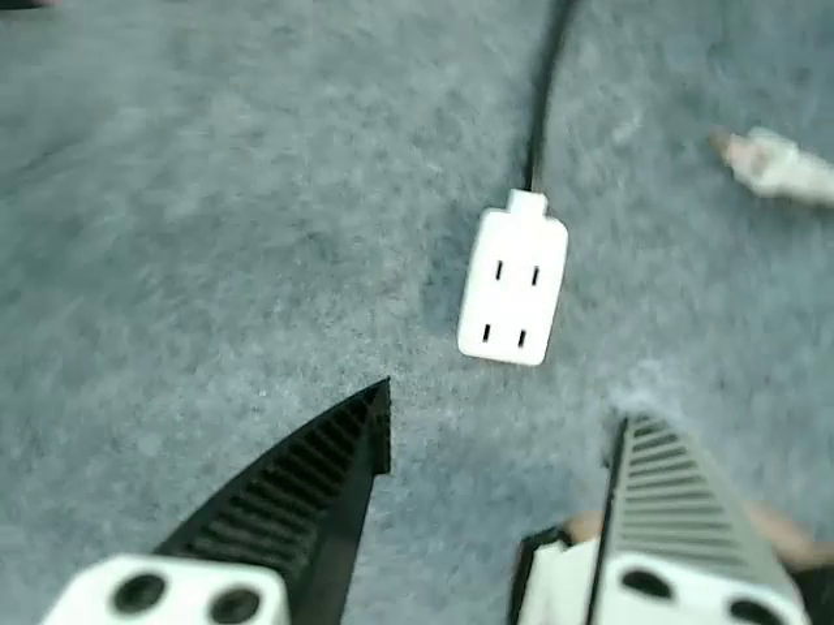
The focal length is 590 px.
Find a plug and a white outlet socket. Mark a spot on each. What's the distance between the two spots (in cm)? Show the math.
Plug: at (782, 169), depth: about 18.0 cm
White outlet socket: at (512, 288), depth: about 19.1 cm
Offset in the image plane: about 8.8 cm
Depth offset = 19.1 - 18.0 = 1.1 cm
Straight-line distance = sqrt(offset in the image plane^2 + depth offset^2) = sqrt(8.8^2 + 1.1^2) = 8.9 cm
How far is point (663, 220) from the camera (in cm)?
19.8
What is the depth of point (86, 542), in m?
0.27
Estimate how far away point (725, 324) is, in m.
0.21
